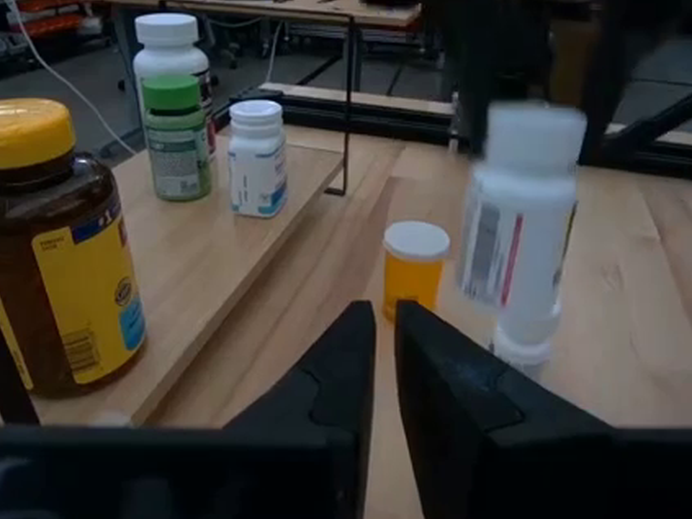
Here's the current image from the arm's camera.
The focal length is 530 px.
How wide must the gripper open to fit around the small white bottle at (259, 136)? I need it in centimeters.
4.1 centimetres
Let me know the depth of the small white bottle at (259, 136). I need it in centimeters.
39.6 centimetres
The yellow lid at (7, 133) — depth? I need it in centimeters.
20.8 centimetres
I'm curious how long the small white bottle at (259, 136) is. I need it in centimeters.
9.0 centimetres
